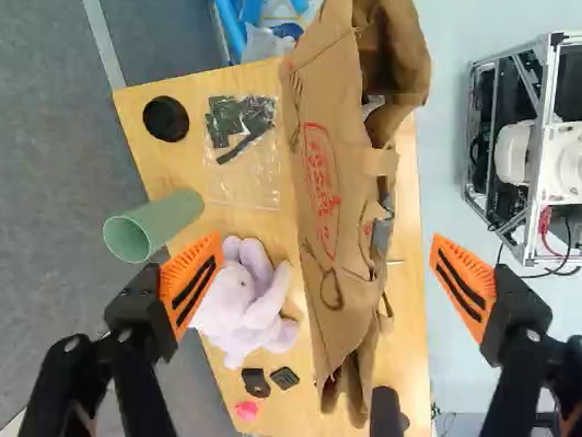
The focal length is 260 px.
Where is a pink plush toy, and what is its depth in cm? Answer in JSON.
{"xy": [236, 315], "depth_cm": 46.0}
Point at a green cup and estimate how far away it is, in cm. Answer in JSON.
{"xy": [142, 226], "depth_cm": 42.1}
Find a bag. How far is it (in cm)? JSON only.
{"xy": [377, 31], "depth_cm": 20.9}
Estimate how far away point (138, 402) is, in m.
0.082
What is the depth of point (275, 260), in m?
0.599
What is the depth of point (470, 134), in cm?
104.1
